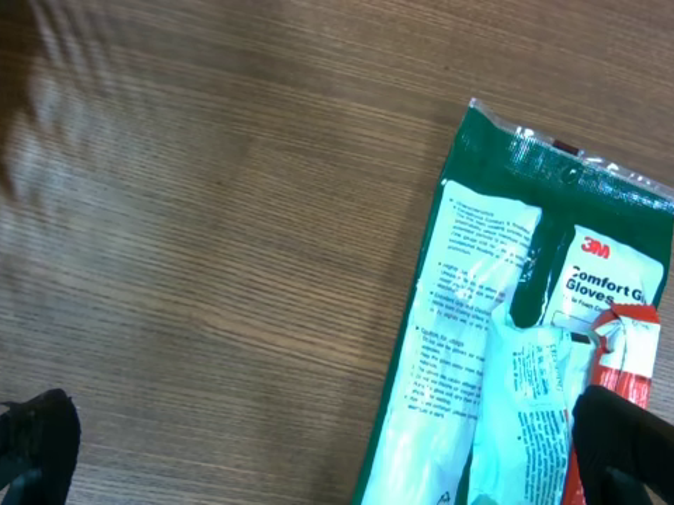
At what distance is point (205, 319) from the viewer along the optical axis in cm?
22.1

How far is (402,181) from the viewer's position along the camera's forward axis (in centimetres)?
24.6

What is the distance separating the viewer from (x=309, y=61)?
24.9cm

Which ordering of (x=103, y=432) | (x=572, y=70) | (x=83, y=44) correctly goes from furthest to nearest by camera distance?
(x=572, y=70) > (x=83, y=44) > (x=103, y=432)

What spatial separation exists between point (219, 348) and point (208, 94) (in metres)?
0.13

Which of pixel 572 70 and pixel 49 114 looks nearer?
pixel 49 114

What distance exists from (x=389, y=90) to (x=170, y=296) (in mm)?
160

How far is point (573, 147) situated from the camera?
24.9 centimetres

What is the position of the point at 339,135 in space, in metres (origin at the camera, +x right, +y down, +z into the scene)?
(0.001, -0.063, 0.245)

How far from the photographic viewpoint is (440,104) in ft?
0.84

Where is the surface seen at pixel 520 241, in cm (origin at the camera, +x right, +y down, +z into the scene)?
(9.3, -0.5, 23.1)

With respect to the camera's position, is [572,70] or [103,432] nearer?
[103,432]

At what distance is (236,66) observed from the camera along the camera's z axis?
0.24 m

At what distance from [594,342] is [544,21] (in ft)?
0.64

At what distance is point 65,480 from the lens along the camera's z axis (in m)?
0.08

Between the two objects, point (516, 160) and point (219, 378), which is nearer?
point (219, 378)

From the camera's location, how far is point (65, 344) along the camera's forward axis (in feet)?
0.69

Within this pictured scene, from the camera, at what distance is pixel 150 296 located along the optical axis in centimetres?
21.9

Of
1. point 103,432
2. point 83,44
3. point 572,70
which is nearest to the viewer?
point 103,432

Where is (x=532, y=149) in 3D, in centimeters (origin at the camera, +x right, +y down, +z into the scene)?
(10.5, -5.5, 24.4)

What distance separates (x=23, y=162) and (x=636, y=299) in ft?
1.04

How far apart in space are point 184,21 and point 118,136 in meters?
0.07
